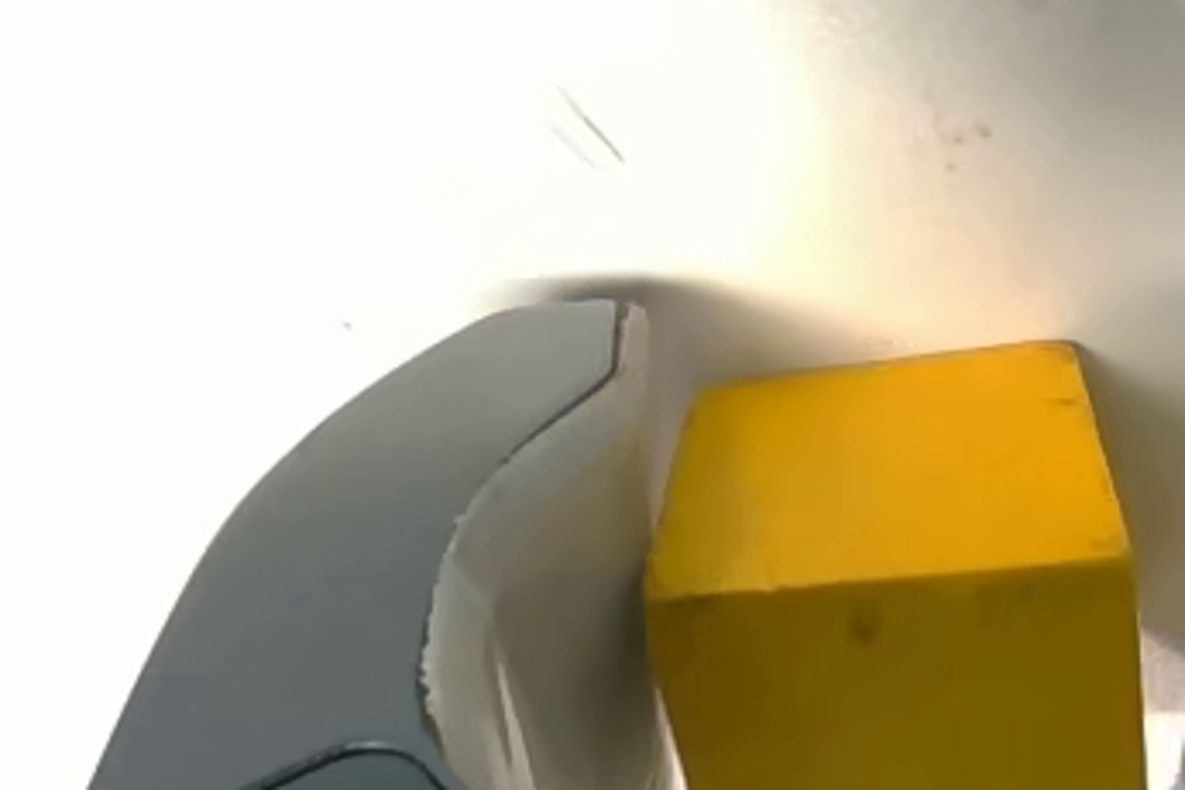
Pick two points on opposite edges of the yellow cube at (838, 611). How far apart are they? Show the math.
Physical size ~ 3.8 cm
Endpoints: (646, 634), (1134, 578)
Size in pixels = sqrt((1134 - 646)**2 + (634 - 578)**2) = 491 px
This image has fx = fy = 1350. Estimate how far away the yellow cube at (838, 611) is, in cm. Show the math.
Distance from the camera = focal length * physical size / size in pixels = 1350 * 3.8 / 491 = 10.4 cm
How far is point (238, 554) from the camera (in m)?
0.091
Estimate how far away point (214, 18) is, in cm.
12.9
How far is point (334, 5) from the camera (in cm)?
12.6
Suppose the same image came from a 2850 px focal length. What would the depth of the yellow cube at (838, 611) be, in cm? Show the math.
Distance from the camera = focal length * physical size / size in pixels = 2850 * 3.8 / 491 = 22.1 cm
